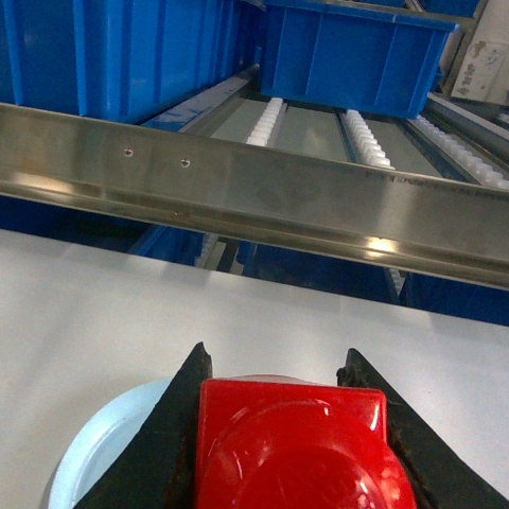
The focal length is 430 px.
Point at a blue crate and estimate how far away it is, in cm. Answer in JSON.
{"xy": [369, 60], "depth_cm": 79.1}
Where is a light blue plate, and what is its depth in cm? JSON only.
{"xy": [103, 439], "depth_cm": 33.4}
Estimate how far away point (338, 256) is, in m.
0.427
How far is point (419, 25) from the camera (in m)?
0.751
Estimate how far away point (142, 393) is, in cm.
35.9
